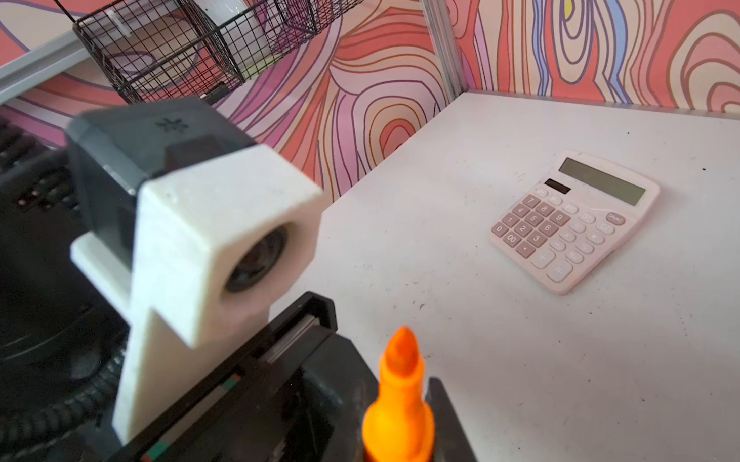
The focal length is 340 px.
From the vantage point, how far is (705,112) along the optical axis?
1.367ft

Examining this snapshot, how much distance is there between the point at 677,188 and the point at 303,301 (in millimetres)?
424

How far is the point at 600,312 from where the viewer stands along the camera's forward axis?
1.006 feet

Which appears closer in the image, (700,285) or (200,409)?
(200,409)

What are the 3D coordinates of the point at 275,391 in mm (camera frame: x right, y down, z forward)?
(-30, 48, 115)

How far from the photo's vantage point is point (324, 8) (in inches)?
21.52

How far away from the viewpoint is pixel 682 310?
0.28 metres

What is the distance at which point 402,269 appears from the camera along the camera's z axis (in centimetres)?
45.3

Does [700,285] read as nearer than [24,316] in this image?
No

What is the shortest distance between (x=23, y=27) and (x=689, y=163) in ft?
2.62

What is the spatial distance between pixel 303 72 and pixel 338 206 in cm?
23.4

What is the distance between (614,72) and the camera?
0.48 meters

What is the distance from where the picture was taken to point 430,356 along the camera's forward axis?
1.172ft

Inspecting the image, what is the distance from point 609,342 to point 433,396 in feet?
0.96

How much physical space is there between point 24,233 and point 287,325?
9.1cm

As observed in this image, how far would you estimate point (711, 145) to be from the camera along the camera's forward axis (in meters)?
0.37

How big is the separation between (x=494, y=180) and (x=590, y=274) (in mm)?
196

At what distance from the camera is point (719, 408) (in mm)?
232

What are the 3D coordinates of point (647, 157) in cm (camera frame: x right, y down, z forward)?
(34.4, -8.5, 39.4)

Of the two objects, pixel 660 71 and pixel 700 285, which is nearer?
pixel 700 285

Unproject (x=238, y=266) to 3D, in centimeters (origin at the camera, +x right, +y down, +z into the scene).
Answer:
(-2.7, 0.7, 7.4)

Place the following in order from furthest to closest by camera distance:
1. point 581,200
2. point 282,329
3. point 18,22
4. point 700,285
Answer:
point 18,22, point 581,200, point 700,285, point 282,329

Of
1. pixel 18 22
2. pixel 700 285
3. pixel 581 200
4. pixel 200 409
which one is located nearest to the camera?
pixel 200 409
